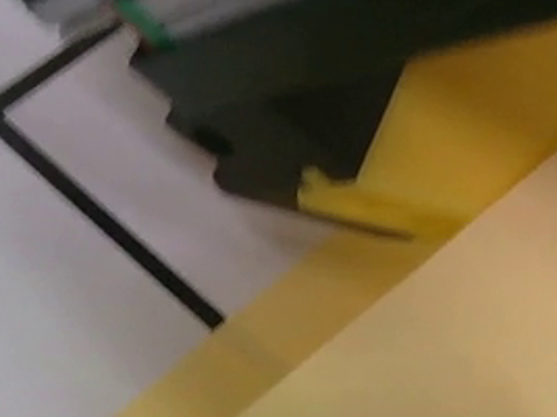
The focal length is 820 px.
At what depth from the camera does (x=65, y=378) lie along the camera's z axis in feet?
0.426

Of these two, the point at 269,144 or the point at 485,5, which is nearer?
the point at 485,5

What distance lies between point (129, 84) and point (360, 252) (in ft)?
0.183

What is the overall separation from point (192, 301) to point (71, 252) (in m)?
0.023

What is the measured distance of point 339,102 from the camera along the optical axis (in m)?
0.097

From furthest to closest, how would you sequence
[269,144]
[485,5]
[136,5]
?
[269,144], [136,5], [485,5]

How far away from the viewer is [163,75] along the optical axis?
0.280 ft

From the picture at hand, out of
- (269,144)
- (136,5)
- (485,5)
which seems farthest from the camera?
(269,144)

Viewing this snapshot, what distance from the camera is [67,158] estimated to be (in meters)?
0.148

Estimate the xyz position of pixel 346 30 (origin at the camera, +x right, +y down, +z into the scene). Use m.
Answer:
(0.005, -0.014, 0.066)

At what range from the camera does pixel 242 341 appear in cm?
14.4

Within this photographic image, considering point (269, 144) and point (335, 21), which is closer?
point (335, 21)

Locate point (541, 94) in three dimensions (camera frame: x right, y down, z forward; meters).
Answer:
(0.040, -0.017, 0.124)

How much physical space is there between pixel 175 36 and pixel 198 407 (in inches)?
2.98

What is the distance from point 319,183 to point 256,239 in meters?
0.054

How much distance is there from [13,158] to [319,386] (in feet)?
0.241

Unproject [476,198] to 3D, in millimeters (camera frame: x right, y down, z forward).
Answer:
(28, -1, 116)

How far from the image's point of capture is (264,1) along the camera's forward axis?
0.222 ft

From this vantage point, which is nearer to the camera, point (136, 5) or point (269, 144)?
point (136, 5)

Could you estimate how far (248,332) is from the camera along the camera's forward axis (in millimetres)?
145

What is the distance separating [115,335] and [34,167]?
34 millimetres

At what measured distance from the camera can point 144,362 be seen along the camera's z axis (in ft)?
0.446

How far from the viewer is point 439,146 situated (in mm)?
110
